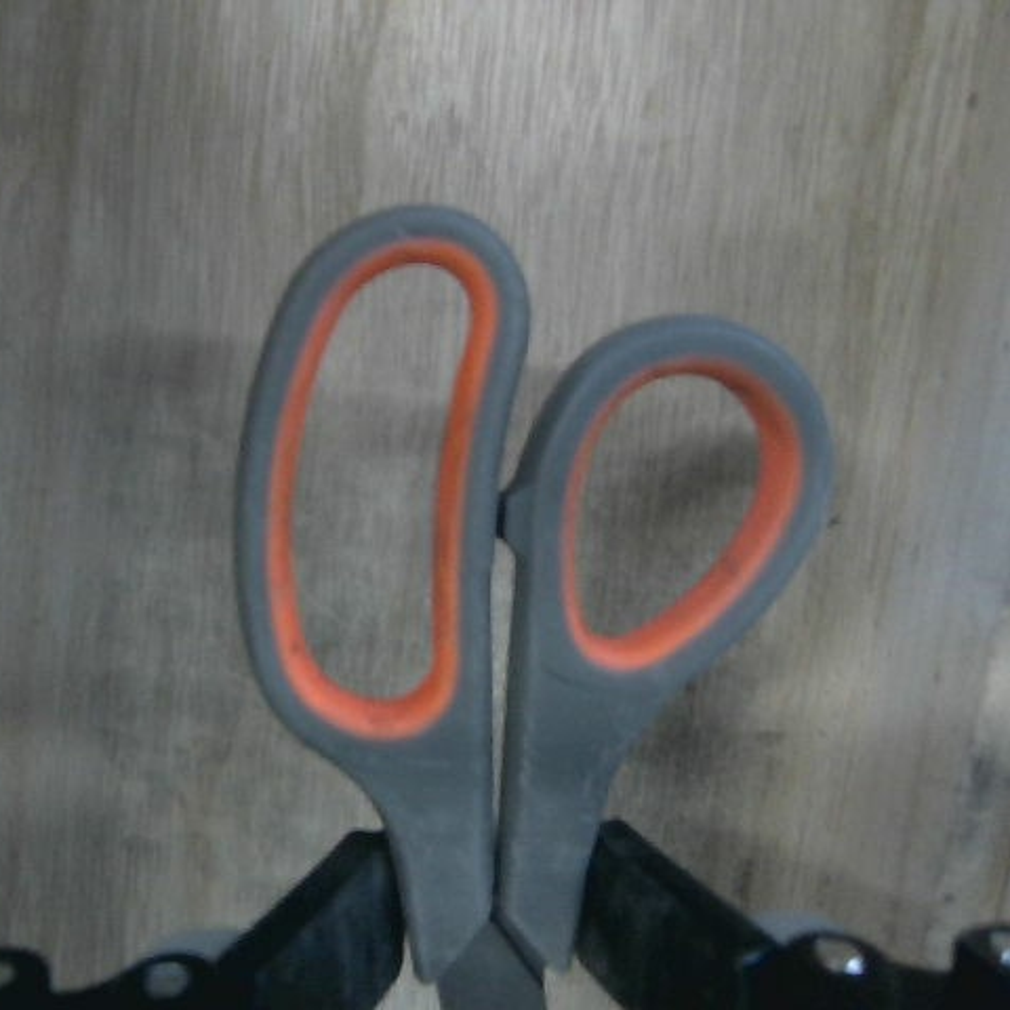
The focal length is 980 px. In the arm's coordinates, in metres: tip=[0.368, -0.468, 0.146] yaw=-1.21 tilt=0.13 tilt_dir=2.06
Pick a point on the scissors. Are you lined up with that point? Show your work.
Scissors: at (451, 823)
Going straight down, the gripper lands at: (482, 859)
Error right in the picture ≈ -0.003 m
Error up in the picture ≈ 0.016 m
Picture right, in the arm's axes = (cos(yaw), sin(yaw)) = (cos(-1.21), sin(-1.21)) = (0.353, -0.936)
Picture up, in the arm's axes = (-sin(yaw), cos(yaw)) = (0.936, 0.353)
Move = error right · picture right + error up · picture up = -0.003 · (0.353, -0.936) + 0.016 · (0.936, 0.353) = (0.014, 0.008) m
Goal = tip + move = (0.368, -0.468) + (0.014, 0.008) = (0.382, -0.460) m
Distance to move = √(0.014² + 0.008²) = 0.016 m
Lined up (within 0.02 m)? 0.016 < 0.02, so yes
